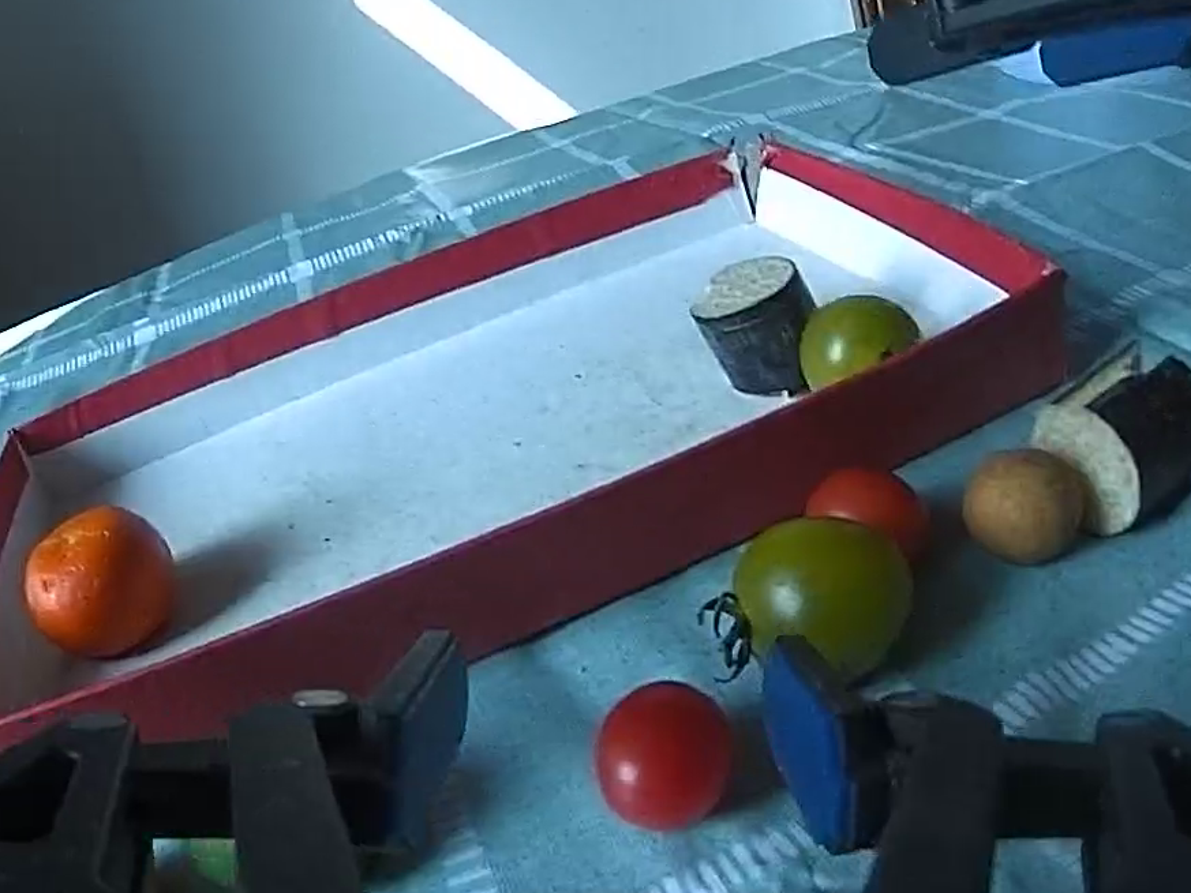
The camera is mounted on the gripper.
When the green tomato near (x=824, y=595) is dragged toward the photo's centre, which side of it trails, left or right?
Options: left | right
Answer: right
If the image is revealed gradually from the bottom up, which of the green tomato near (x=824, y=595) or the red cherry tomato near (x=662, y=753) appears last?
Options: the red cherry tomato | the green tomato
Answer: the green tomato
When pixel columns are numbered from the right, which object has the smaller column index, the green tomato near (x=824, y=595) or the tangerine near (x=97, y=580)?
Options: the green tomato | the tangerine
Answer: the green tomato
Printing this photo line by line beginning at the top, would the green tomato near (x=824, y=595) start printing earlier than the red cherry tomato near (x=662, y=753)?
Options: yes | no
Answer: yes
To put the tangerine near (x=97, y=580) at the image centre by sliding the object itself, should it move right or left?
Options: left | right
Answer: right
